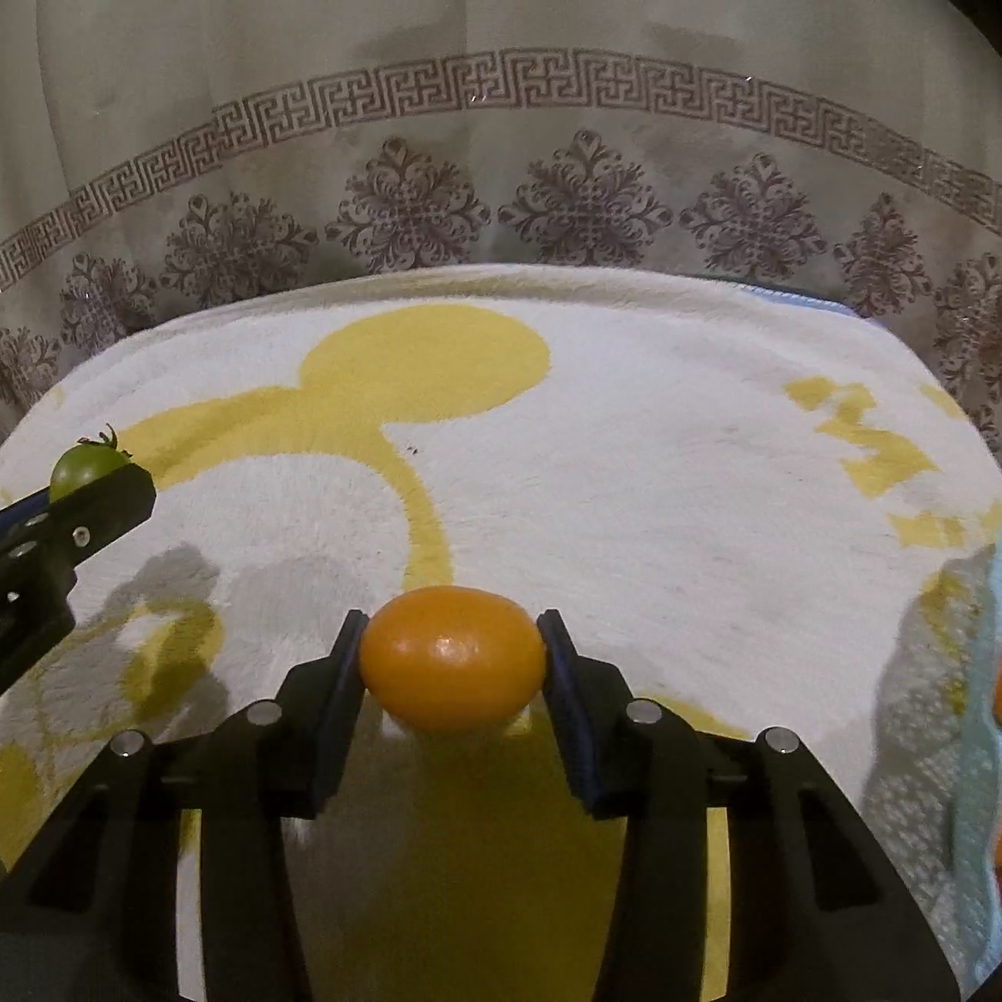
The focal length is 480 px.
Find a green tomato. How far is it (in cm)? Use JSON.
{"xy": [89, 461], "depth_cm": 11.9}
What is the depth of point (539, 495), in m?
0.185
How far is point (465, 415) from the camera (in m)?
0.223
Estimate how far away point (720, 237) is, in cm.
32.0
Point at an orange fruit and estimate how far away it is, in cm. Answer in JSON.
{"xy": [452, 659], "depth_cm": 9.4}
